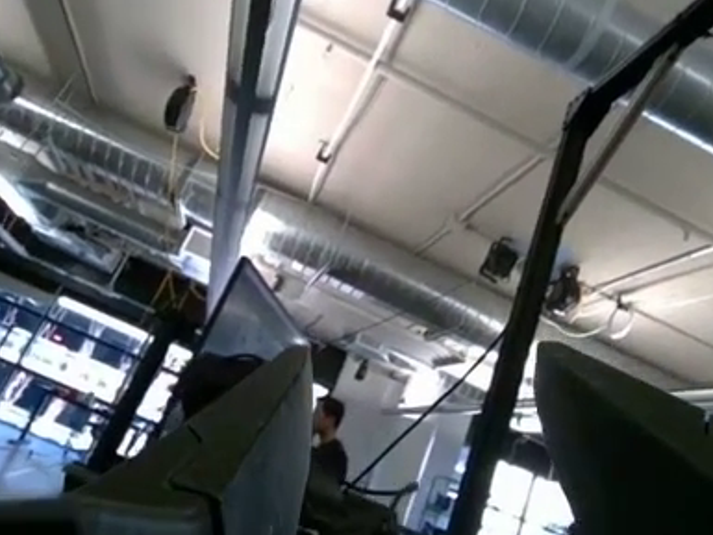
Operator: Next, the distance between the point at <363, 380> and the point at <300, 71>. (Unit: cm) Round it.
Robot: Approximately 301 centimetres.
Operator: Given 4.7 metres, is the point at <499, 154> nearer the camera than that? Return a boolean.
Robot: True
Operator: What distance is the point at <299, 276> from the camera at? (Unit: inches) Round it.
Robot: Approximately 200 inches.
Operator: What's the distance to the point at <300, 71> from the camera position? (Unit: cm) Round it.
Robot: Approximately 325 centimetres.
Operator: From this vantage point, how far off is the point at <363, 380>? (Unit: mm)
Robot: Approximately 5394 millimetres.
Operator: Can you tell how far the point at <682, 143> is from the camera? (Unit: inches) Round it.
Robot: Approximately 106 inches.
